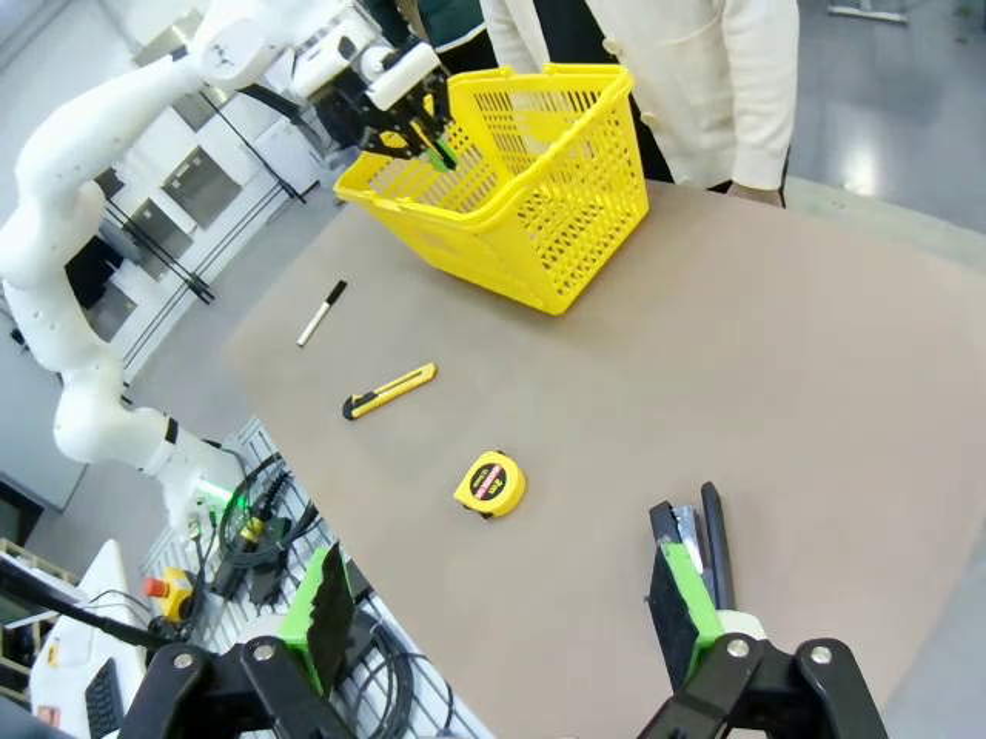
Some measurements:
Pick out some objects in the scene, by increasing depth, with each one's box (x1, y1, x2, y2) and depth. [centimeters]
- yellow plastic basket: [336, 65, 649, 314]; 51.5 cm
- yellow tape measure: [453, 451, 525, 517]; 51.8 cm
- yellow utility knife: [342, 362, 438, 420]; 70.9 cm
- black keyboard: [85, 659, 125, 739]; 73.3 cm

